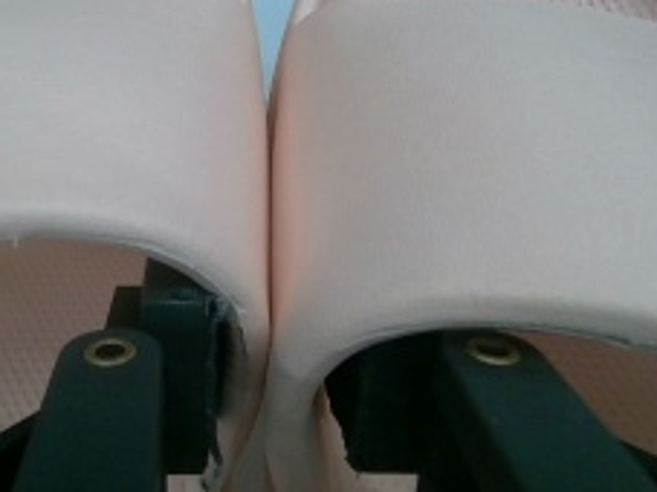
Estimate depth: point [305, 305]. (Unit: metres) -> about 0.084 metres
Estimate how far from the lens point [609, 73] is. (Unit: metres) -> about 0.095 metres
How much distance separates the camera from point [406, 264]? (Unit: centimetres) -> about 7.8 centimetres
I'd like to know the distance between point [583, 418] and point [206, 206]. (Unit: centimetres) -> about 4.9 centimetres
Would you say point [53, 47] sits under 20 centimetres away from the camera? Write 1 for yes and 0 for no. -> 1
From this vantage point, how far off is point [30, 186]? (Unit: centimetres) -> about 7.2 centimetres
